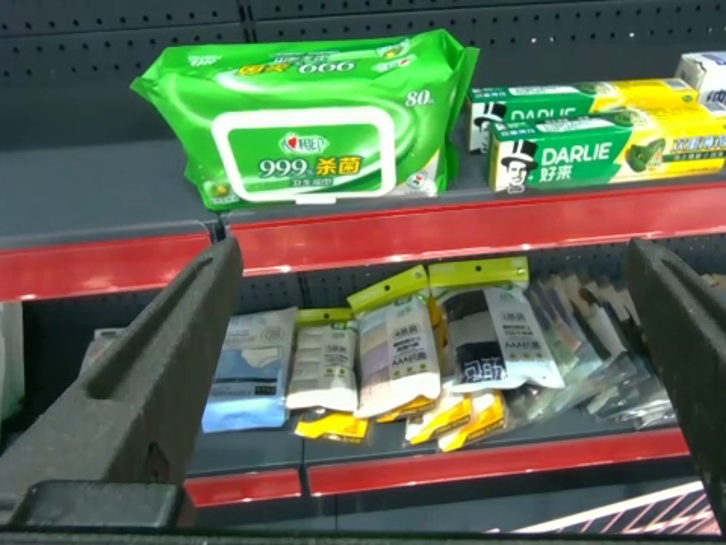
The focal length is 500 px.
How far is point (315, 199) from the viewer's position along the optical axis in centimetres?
36.5

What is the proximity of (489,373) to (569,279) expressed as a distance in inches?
11.27

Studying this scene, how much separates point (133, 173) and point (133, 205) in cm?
5.1

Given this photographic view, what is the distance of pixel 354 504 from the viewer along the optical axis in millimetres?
783

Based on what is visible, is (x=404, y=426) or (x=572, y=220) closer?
(x=572, y=220)

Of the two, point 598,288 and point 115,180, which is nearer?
point 115,180

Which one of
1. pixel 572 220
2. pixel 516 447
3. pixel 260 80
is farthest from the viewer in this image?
pixel 516 447

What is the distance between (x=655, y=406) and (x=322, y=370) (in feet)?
1.656

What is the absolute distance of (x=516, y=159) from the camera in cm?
36.6

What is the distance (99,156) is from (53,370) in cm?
49.2

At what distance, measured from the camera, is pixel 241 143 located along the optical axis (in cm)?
32.8

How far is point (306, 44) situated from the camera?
0.348 meters

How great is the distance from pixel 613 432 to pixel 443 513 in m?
0.300

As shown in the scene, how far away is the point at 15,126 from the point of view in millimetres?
525

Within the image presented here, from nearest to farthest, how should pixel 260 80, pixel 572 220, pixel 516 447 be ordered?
pixel 260 80, pixel 572 220, pixel 516 447

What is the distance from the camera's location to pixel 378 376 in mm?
718

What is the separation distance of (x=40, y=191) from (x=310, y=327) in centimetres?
44.4

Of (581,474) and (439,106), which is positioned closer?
(439,106)

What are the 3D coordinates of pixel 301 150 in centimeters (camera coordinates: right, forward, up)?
(-4.0, 33.0, 8.0)

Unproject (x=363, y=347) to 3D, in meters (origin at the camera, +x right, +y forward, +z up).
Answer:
(0.003, 0.751, -0.113)

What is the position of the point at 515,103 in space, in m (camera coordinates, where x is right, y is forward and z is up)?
(0.125, 0.401, 0.138)

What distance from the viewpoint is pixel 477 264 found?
31.64 inches

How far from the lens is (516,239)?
39.1 centimetres
